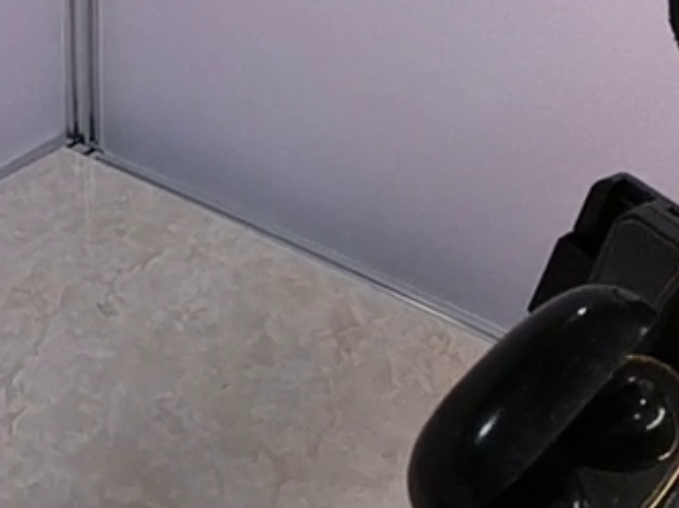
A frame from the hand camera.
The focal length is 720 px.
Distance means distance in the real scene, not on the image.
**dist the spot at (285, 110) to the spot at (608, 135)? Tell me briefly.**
About 13 inches.

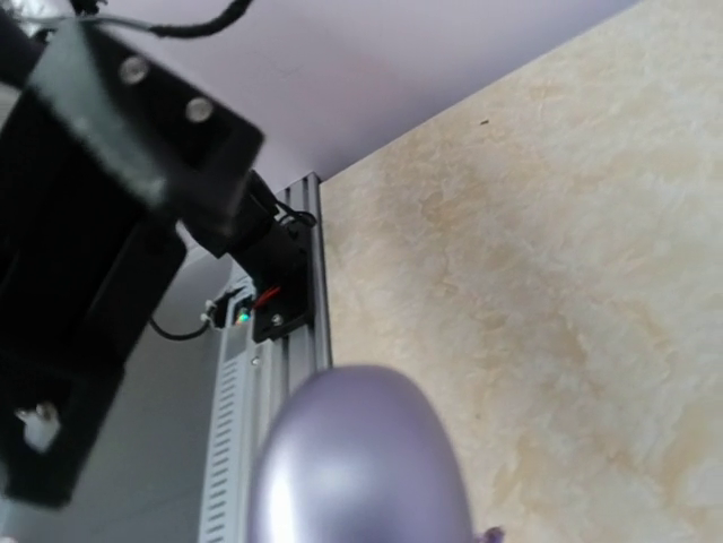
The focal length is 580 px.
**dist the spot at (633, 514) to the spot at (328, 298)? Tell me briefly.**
About 14 inches.

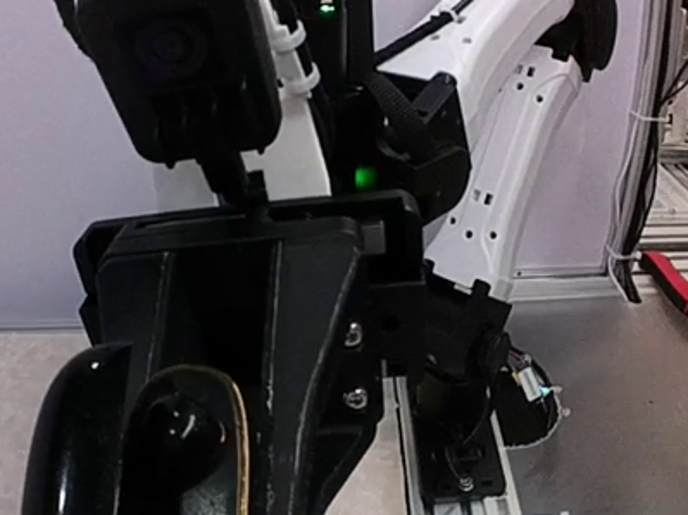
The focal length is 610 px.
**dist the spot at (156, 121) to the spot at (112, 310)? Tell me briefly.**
About 2 inches.

